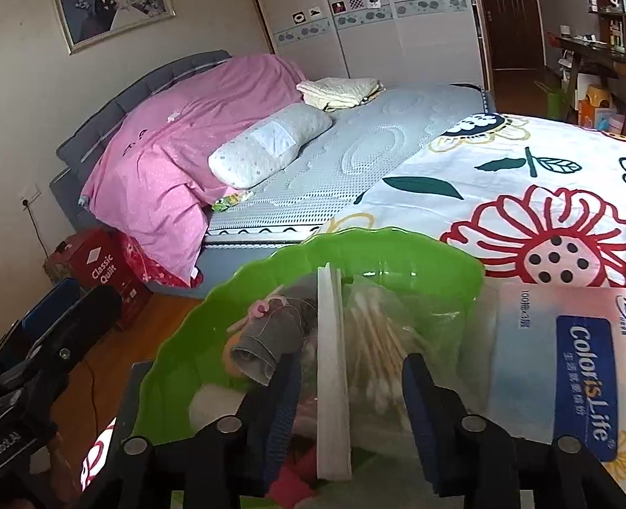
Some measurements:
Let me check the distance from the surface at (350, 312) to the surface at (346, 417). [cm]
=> 6.0
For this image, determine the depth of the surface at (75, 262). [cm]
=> 130.3
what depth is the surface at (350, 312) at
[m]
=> 0.173
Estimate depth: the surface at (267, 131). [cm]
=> 139.8
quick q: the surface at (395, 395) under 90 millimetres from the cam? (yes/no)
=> no
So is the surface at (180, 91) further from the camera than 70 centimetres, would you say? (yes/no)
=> yes
